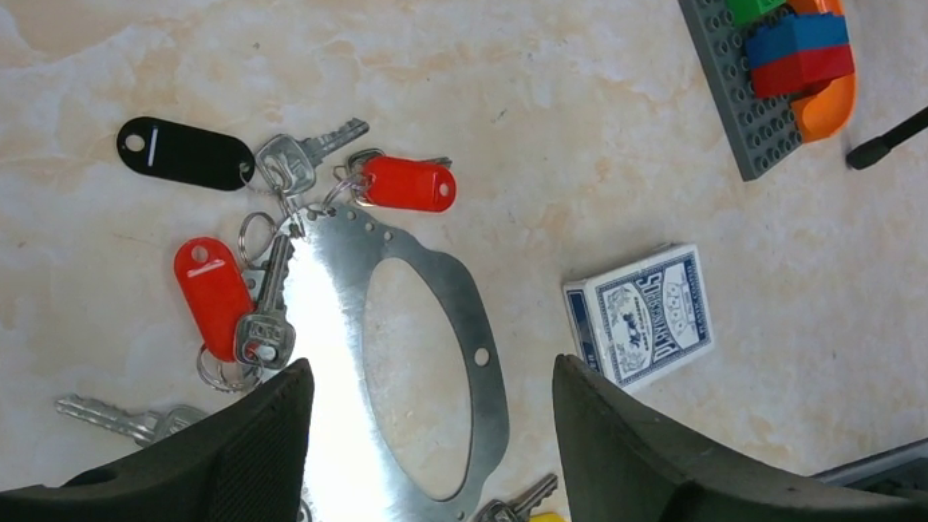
Would the red tag at (x=208, y=273) be in the half of this photo touching the neighbouring image if the neighbour went on the left?

yes

If you read the photo like a line of English text, does the metal key at (x=267, y=333) come before or after the middle?

before

